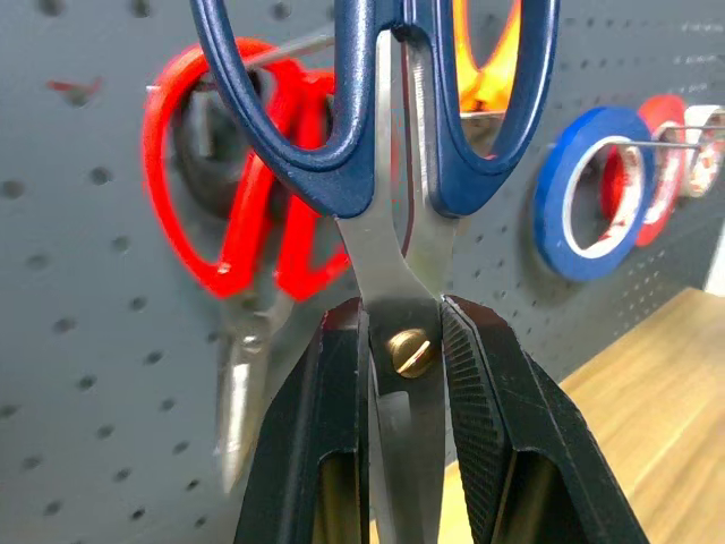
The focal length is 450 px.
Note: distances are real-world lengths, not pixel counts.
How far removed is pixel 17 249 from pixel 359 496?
0.147 meters

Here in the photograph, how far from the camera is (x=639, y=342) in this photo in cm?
44.9

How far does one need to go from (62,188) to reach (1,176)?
0.016 meters

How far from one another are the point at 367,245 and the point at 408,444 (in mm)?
48

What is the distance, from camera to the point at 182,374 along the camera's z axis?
19.2 cm

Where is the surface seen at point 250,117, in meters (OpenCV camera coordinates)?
(-0.018, -0.025, 0.070)

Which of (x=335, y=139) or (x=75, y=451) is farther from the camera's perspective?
(x=75, y=451)

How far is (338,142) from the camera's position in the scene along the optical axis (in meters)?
0.080

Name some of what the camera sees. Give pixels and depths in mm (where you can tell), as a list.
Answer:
- white roll (705,147)
- red-orange roll (662,113): 339 mm
- blue-handled scissors (391,171)

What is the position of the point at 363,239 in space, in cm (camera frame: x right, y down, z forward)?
(0.0, -0.7, 8.7)

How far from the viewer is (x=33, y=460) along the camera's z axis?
0.172 meters

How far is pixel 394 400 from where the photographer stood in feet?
0.322

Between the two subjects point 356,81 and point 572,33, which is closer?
point 356,81

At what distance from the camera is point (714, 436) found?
344mm

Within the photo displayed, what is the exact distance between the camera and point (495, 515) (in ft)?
0.218

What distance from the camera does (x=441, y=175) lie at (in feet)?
0.292

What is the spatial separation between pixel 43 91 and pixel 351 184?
11.9cm
